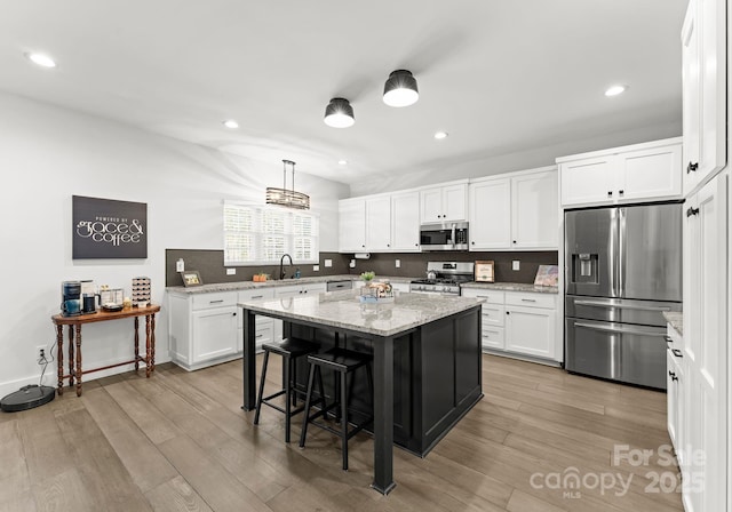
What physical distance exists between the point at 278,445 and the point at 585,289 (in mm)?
3344

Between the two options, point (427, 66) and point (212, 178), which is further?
point (212, 178)

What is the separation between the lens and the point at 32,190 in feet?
10.3

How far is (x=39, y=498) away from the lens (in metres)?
1.80

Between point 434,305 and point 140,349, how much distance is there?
3.49m

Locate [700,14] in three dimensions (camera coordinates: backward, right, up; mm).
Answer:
(-1256, 1260, 911)

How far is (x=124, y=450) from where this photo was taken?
2.23m

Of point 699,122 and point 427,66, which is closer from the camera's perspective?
point 699,122

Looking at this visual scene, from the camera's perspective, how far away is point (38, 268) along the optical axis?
125 inches

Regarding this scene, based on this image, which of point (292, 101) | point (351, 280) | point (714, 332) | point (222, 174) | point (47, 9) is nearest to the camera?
point (714, 332)

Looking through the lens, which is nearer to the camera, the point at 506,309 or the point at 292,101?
the point at 292,101

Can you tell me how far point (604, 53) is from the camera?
2.39 meters

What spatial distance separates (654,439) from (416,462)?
67.8 inches

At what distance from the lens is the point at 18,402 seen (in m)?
2.79

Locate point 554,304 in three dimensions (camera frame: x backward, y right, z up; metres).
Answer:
(-3.83, 2.16, -0.56)

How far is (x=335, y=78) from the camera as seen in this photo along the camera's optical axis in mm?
2732

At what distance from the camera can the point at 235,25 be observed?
6.99 ft

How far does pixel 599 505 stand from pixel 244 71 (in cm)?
365

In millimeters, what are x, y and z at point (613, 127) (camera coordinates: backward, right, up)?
(-3773, 2801, 1456)

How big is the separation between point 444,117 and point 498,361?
2912mm

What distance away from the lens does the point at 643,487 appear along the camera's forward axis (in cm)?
188

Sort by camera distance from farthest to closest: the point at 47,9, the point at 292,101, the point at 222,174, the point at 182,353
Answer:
the point at 222,174, the point at 182,353, the point at 292,101, the point at 47,9

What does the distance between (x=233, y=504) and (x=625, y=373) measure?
3.62 meters
